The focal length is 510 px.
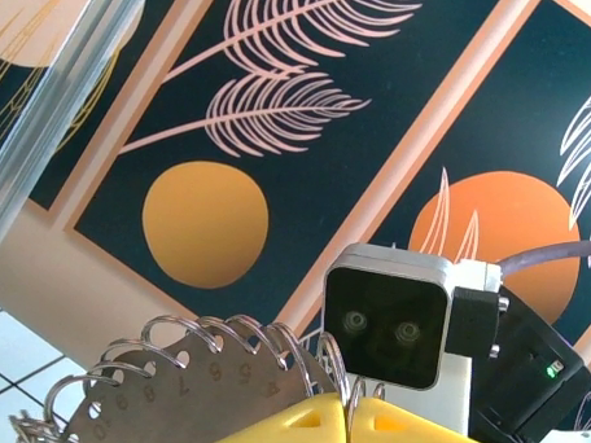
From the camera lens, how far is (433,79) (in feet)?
2.16

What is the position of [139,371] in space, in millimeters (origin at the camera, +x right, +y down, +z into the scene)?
(-36, 35, 122)

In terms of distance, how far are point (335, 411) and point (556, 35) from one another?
2.261ft

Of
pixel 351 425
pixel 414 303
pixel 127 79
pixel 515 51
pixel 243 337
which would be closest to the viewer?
pixel 351 425

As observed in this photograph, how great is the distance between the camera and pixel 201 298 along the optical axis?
0.73 m

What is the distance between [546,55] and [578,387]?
0.52 metres

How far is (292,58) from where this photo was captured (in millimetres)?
683

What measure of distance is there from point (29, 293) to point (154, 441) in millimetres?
739

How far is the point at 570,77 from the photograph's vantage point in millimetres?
630

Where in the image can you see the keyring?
(39, 429)

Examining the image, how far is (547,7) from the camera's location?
62.7cm

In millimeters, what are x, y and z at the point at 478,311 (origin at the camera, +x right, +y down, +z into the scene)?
(62, 31, 169)

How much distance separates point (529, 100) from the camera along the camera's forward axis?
64.0 cm

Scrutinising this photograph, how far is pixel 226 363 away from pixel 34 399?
0.56 meters

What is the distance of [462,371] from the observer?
0.600ft

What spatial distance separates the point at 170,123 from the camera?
717 millimetres

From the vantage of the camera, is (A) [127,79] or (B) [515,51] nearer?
(B) [515,51]

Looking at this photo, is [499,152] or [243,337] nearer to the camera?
[243,337]
